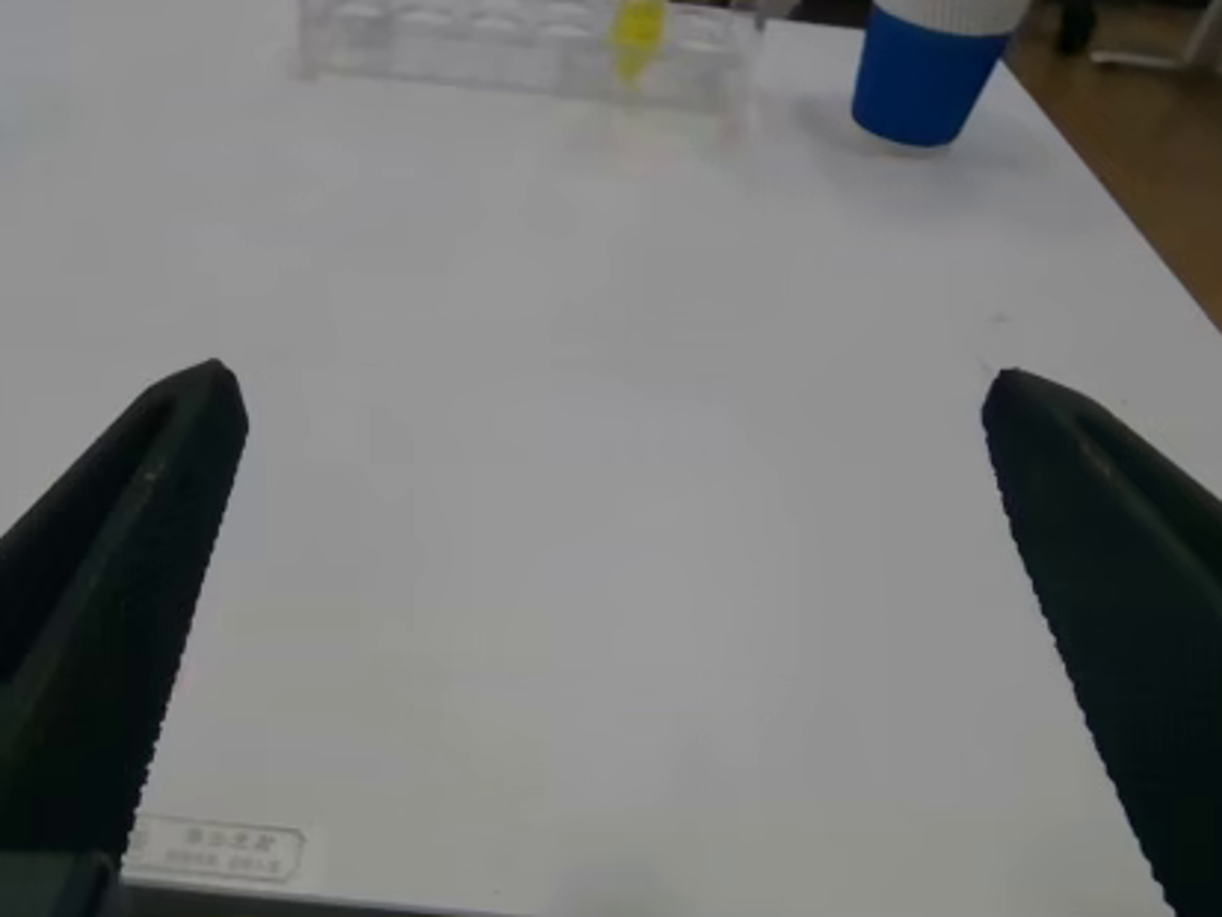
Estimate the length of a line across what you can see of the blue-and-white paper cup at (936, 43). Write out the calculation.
Physical size ≈ 6.5 cm
Edge pixels: (868, 31), (1002, 55)
Size in the image = √((1002 − 868)² + (55 − 31)²) = 136 px
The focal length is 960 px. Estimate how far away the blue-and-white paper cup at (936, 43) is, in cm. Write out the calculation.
Distance = focal length × physical size / size in the image = 960 × 6.5 / 136 = 45.9 cm
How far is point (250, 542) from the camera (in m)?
0.281
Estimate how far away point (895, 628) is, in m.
0.278
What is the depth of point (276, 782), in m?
0.228
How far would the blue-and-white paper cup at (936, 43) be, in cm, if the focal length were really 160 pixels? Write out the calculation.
Distance = focal length × physical size / size in the image = 160 × 6.5 / 136 = 7.6 cm
